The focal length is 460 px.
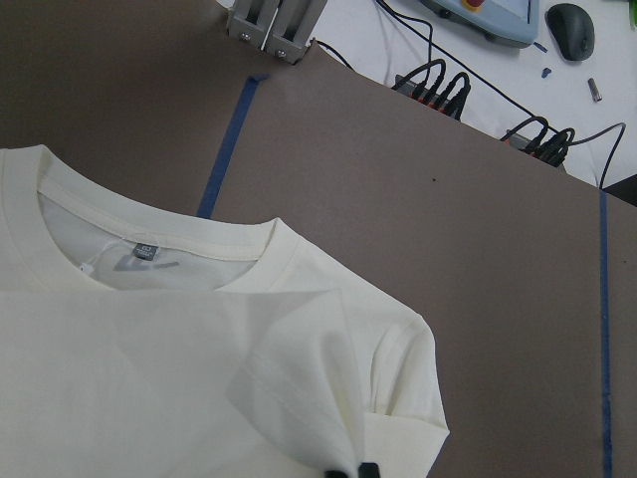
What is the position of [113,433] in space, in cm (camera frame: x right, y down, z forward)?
(-10.3, 9.7, 23.3)

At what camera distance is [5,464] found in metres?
0.219

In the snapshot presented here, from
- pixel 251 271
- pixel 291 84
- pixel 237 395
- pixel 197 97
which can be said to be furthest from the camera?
pixel 291 84

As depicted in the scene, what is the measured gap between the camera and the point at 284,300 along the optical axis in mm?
266

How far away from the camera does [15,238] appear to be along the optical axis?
0.944 feet

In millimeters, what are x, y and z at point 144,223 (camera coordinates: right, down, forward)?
(-121, -13, 321)

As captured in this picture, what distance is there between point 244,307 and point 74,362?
0.306ft

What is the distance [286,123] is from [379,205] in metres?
0.106

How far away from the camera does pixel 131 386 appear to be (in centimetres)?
24.3

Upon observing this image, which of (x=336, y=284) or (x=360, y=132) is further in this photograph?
(x=360, y=132)

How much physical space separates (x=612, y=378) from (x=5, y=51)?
1.906ft

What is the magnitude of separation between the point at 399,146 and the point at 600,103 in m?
0.525

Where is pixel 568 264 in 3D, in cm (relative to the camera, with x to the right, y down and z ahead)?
(25.3, 2.3, 46.9)

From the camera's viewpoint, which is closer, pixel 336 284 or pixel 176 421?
pixel 176 421

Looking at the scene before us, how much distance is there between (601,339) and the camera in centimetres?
45.4

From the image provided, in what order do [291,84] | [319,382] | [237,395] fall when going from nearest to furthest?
[319,382]
[237,395]
[291,84]

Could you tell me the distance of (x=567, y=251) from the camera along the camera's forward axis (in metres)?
0.475

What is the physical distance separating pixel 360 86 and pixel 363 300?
0.676ft

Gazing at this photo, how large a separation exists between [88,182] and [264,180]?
0.126 meters

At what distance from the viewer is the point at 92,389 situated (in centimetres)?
24.0

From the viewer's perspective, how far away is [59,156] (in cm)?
31.5

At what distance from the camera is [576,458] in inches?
15.67

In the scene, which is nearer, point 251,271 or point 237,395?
point 237,395
